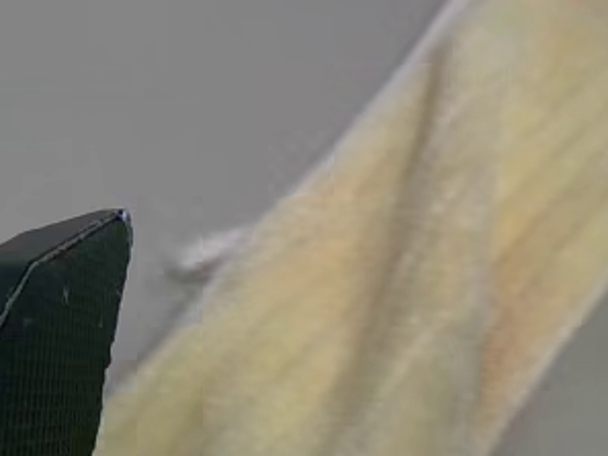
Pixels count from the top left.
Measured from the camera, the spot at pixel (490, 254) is 218 mm away.
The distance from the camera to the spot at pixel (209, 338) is 205 mm.
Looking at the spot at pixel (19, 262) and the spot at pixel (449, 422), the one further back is the spot at pixel (449, 422).
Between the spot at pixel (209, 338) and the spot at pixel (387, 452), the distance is 54 mm.
